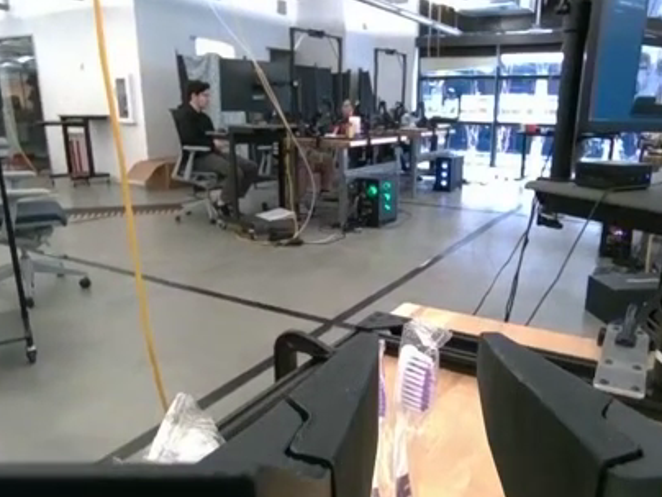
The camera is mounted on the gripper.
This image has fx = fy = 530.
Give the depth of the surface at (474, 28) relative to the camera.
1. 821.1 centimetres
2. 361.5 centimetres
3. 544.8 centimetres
3.
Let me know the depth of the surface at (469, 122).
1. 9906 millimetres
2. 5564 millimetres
2.
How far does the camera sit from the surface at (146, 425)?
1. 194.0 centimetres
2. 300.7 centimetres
1.
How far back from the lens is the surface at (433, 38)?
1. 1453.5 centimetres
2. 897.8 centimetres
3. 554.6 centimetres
3.
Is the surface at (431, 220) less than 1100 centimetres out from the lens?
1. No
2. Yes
2.
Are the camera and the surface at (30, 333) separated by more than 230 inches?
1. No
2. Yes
1.
